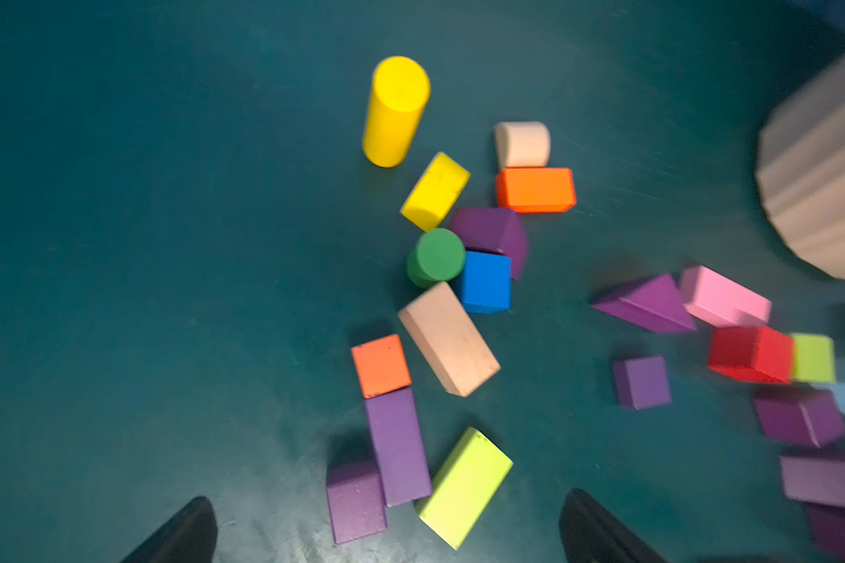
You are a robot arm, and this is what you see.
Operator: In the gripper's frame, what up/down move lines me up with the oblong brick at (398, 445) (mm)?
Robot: Down 74 millimetres.
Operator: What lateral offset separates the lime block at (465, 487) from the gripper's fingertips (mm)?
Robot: Right 48 millimetres.
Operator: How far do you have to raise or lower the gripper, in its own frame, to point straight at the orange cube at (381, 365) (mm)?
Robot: Down 37 millimetres.
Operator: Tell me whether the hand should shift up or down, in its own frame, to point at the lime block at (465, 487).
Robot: Down.
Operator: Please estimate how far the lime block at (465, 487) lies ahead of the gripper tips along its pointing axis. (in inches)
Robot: Approx. 3 inches.
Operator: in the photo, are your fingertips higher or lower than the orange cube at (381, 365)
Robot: Lower.
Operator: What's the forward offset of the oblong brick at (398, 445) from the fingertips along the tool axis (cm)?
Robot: Approx. 9 centimetres.
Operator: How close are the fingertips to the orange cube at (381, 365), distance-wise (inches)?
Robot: Approx. 5 inches.
